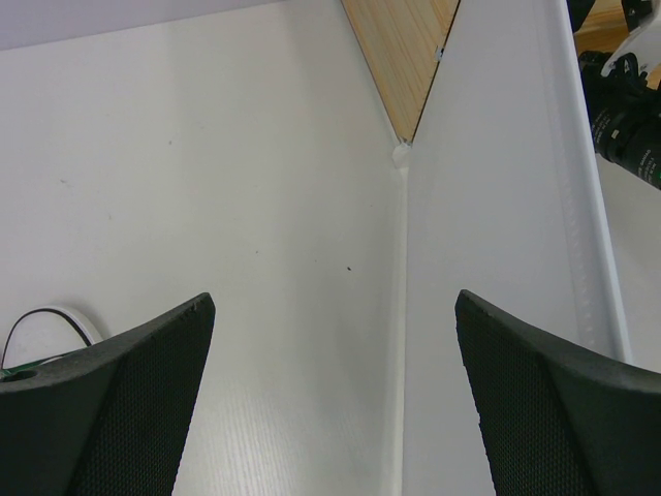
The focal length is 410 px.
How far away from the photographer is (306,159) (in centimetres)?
49.5

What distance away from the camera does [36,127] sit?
49.6 centimetres

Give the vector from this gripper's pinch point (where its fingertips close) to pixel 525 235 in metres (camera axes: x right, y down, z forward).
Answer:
(0.086, -0.025, 0.031)

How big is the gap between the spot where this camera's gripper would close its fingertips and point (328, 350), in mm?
281

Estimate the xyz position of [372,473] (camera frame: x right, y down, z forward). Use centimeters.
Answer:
(3.4, 21.1, 38.0)

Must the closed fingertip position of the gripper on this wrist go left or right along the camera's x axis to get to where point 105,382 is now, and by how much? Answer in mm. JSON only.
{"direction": "left", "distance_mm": 45}

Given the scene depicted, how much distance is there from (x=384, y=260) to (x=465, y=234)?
0.637ft

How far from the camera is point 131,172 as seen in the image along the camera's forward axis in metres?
0.480

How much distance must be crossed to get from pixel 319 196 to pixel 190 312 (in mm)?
362

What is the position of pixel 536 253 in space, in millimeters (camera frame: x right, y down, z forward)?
(83, 2, 168)

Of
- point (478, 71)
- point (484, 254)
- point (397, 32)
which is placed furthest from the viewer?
point (397, 32)

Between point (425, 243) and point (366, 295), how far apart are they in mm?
99

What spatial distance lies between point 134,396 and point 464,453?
21.3 cm

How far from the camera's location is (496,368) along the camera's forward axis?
11.2cm

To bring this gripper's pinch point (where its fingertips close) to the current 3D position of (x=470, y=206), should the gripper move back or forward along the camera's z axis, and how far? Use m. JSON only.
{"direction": "forward", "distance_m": 0.106}

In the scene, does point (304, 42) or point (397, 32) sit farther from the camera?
point (304, 42)

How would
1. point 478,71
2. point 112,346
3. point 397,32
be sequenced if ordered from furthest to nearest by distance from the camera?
point 397,32
point 478,71
point 112,346

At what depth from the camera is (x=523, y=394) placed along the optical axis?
3.76 inches

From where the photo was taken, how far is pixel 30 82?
51.8cm

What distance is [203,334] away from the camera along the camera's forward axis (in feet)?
0.457

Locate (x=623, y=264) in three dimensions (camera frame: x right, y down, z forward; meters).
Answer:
(0.330, 0.016, 0.462)

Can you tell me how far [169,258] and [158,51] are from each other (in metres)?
0.301

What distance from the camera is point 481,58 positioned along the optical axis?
0.828 ft

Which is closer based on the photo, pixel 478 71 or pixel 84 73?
pixel 478 71

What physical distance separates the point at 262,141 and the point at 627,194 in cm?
45.4

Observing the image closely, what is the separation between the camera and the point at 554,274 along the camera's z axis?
0.506 feet

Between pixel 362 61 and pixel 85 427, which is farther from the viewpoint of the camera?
pixel 362 61
